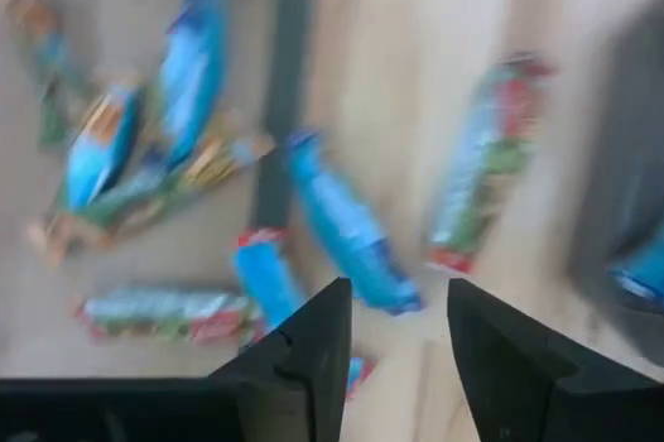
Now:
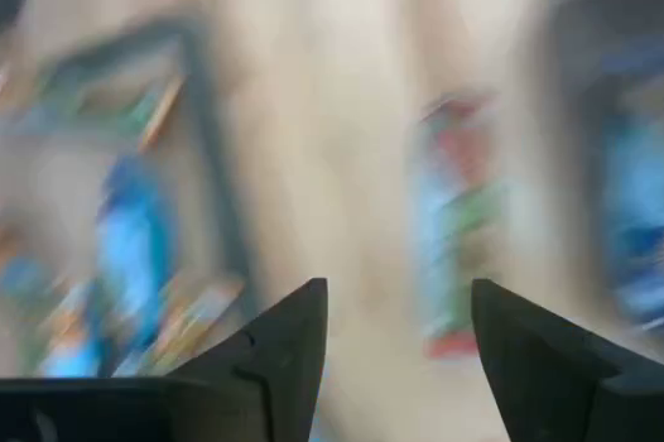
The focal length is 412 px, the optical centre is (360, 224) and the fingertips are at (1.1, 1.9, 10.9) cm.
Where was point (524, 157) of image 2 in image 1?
[563, 132]
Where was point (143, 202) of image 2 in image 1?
[207, 33]
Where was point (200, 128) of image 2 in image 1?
out of view
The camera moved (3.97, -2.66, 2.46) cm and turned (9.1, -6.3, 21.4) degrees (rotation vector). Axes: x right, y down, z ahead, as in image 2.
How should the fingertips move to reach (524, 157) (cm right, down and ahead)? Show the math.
In image 1: (563, 132)
Lens distortion: small
With the camera's turn undone = (563, 132) rotated by (-9.1, 6.3, -21.4) degrees = (575, 117)
Shift in x = 575 − 524 = 51 px
Pixels from centre = 575 − 360 = 215 px
Depth = (focal length × move right − pixels from centre × move ahead) / shift = (412 × 3.97 − 215 × 2.46) / 51 = (1635.64 − 528.9) / 51 = 1106.74 / 51 = 21.7 cm
Right of the camera = (x − centre x) × depth / focal length = (524 − 360) × 21.7 / 412 = 8.6 cm
Down from the camera = (y − centre y) × depth / focal length = (157 − 224) × 21.7 / 412 = -3.5 cm
Offset = (right, down, depth) − fingertips = (8.6, -3.5, 21.7) − (1.1, 1.9, 10.9) = (7.5, -5.4, 10.8) cm
Between the fingers? no
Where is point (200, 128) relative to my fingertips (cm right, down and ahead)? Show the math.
In image 1: out of view, so can't triangulate
Depth ≈ 26.3 cm
Right of the camera = (x − centre x) × depth / focal length = (200 − 360) × 26.3 / 412 = -10.2 cm
Down from the camera = (y − centre y) × depth / focal length = (128 − 224) × 26.3 / 412 = -6.1 cm
Offset = (right, down, depth) − fingertips = (-10.2, -6.1, 26.3) − (1.1, 1.9, 10.9) = (-11.3, -8.0, 15.4) cm
Between the fingers? no
